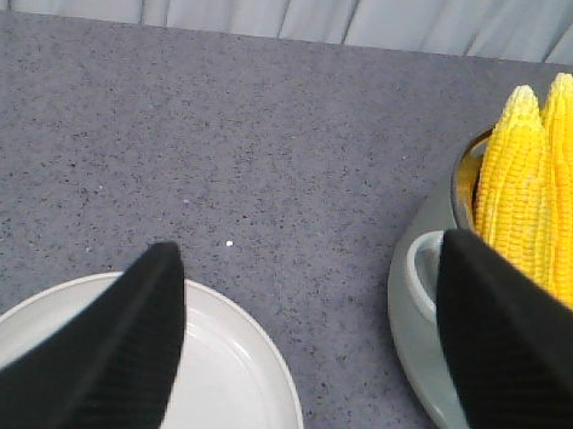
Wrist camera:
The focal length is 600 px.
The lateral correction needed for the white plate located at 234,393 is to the left.
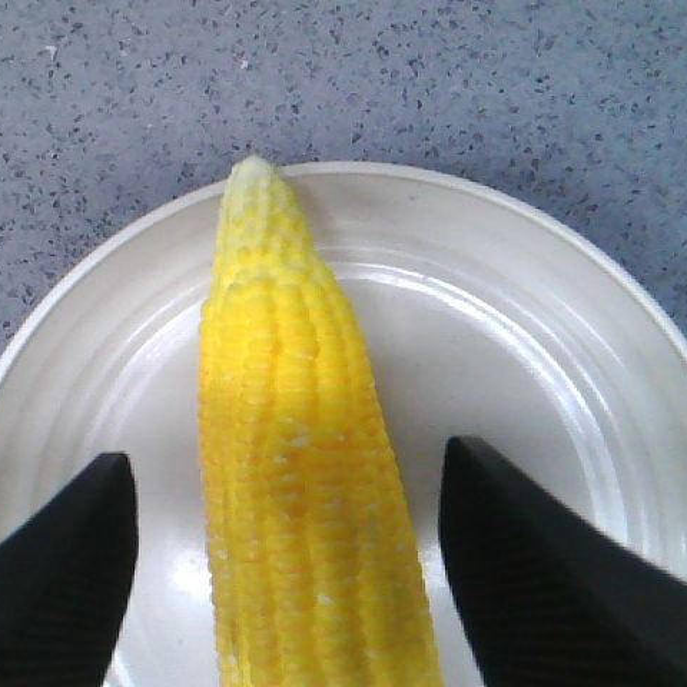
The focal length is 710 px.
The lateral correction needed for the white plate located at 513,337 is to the right.
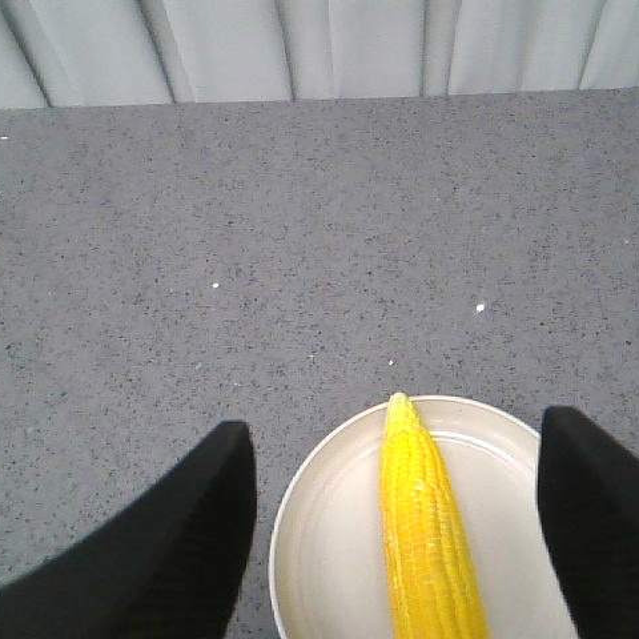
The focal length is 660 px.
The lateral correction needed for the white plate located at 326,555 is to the left.
